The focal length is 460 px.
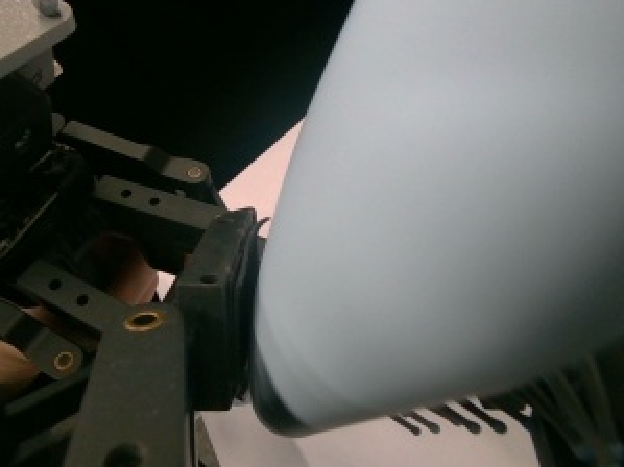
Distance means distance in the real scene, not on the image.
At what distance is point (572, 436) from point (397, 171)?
4.4 cm

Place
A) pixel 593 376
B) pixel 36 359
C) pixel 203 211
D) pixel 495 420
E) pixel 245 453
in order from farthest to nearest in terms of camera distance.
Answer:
pixel 245 453, pixel 495 420, pixel 203 211, pixel 36 359, pixel 593 376

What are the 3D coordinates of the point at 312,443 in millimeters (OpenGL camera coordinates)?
(0, -98, -212)

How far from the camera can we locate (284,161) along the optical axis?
18.71 inches

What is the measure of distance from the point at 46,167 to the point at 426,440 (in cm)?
17.2

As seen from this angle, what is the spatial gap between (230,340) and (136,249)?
0.119 m

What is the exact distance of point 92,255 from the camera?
0.558 feet

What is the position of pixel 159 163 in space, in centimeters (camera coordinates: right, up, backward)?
(-5.2, 2.4, -15.5)

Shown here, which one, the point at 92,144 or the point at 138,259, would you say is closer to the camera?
the point at 92,144

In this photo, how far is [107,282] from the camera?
0.185 metres

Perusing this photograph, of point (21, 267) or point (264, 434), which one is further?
point (264, 434)

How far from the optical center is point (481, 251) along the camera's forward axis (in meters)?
0.043

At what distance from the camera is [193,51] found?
867 mm

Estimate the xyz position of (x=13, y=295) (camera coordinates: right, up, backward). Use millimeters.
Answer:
(-88, -18, -133)

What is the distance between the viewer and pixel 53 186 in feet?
0.466

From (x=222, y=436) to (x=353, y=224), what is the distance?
233 mm

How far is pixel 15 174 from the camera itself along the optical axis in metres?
0.143

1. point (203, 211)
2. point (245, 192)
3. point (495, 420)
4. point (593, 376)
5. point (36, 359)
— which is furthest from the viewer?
point (245, 192)

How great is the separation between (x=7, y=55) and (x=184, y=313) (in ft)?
0.316

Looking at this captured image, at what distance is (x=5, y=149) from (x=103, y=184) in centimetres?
2.9

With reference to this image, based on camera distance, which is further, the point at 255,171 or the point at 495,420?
the point at 255,171

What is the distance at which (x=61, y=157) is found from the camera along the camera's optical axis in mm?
147

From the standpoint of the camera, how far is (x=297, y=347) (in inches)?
2.59
